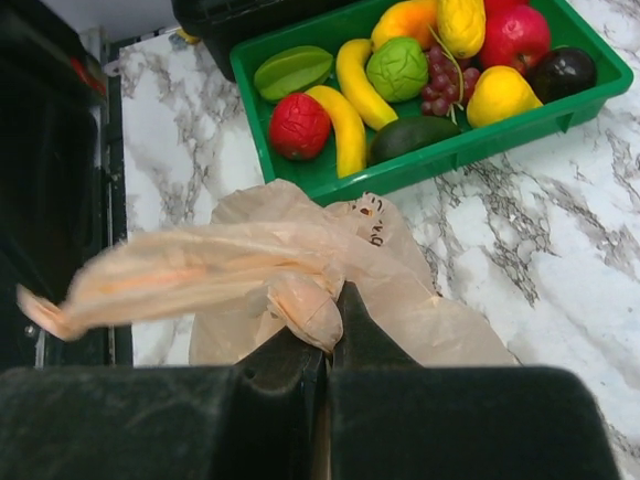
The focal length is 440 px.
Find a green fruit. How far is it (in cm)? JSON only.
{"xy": [398, 72], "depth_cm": 46.4}
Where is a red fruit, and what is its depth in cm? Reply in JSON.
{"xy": [300, 124], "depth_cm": 44.8}
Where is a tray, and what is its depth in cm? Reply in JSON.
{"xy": [329, 30], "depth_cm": 52.3}
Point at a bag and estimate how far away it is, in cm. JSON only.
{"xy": [268, 267], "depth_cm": 14.0}
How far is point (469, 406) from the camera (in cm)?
3.2
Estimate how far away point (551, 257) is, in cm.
40.9
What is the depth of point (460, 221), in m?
0.439
